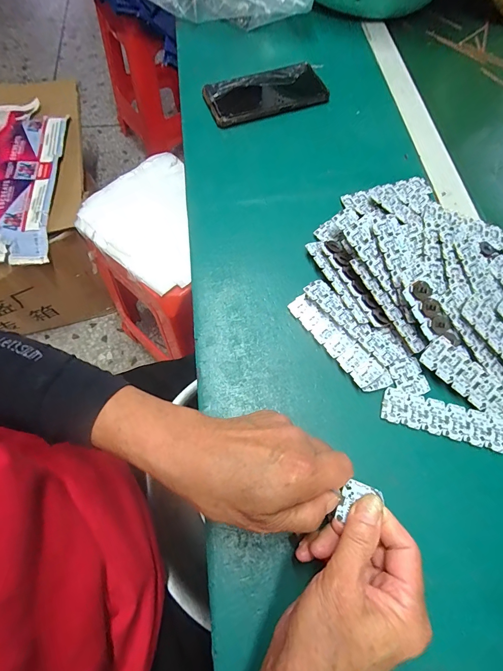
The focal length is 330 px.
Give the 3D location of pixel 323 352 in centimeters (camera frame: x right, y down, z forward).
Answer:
(6.9, 1.6, 32.0)

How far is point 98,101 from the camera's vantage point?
1.783 meters

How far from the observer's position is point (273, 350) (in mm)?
322

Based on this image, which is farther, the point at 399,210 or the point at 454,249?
the point at 399,210

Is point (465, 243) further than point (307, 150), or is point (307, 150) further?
point (307, 150)

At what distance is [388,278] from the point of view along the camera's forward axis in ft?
1.059

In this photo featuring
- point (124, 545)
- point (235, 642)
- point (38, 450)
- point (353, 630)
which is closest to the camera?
point (353, 630)

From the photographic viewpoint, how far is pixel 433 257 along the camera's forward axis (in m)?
0.326

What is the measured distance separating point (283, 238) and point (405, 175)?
18.4 cm

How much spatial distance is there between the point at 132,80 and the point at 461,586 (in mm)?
1781

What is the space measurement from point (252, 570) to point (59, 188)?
1021 mm

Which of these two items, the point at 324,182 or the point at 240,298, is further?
the point at 324,182

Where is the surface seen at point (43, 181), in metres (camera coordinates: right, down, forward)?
(-0.546, -0.404, 0.876)

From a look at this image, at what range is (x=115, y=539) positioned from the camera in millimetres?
309

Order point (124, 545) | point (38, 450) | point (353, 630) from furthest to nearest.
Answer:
point (124, 545) → point (38, 450) → point (353, 630)

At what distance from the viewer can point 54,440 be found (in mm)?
246

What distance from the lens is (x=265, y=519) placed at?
0.199 metres

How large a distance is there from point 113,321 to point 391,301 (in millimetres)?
1057

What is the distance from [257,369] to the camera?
31.4cm

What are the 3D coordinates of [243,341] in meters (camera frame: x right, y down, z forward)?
(-0.008, 0.006, 0.324)

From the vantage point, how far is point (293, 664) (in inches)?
6.94

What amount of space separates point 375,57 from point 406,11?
4.72 inches

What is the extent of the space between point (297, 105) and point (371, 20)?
256 millimetres
